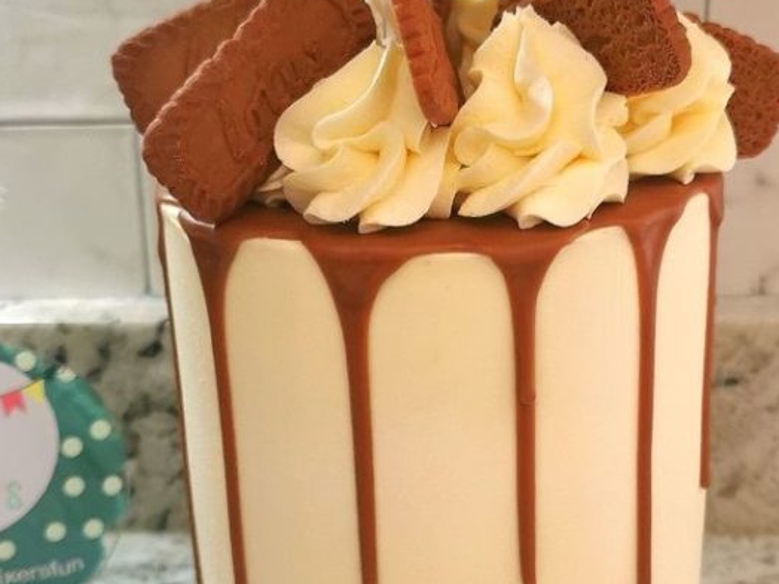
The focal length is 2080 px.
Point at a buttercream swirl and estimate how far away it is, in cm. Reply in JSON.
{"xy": [538, 127], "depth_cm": 55.7}
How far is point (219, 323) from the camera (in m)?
0.58
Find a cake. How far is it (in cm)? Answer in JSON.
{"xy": [449, 394], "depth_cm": 56.4}
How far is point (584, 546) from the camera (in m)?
0.58
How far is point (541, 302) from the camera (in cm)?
55.7
